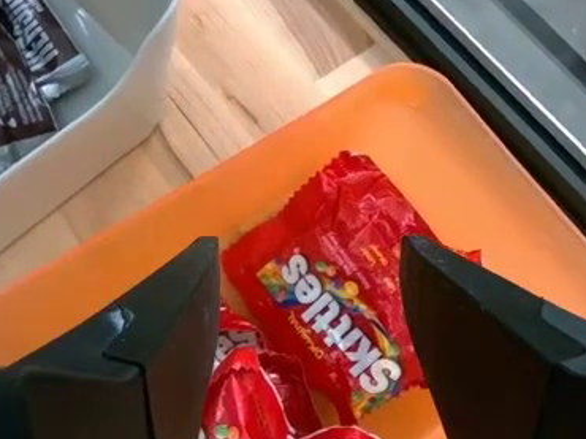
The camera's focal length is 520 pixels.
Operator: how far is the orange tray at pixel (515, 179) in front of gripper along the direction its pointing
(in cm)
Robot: 7.2 cm.
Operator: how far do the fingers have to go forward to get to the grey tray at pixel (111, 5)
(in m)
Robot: 0.135 m.
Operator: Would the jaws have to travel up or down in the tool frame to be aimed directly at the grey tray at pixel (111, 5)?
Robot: Up.
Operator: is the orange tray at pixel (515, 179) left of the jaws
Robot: No.
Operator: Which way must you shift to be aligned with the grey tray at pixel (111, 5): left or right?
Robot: Left.
